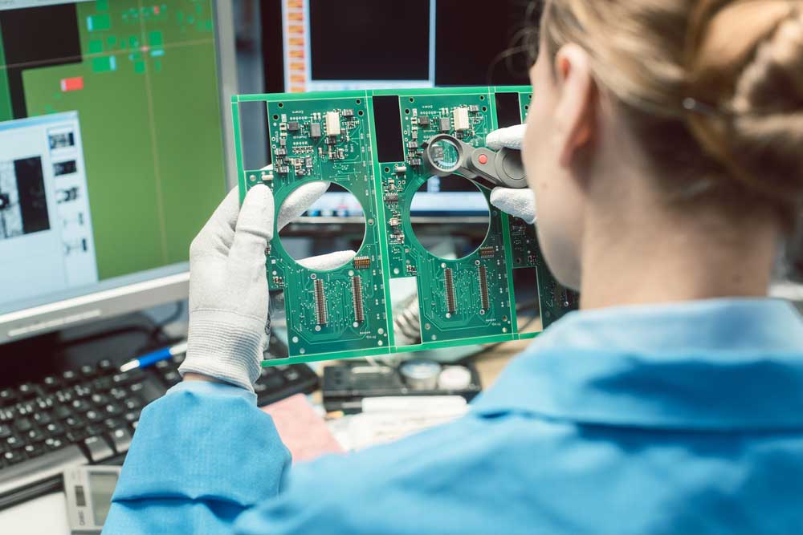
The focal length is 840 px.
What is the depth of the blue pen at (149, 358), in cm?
113.4
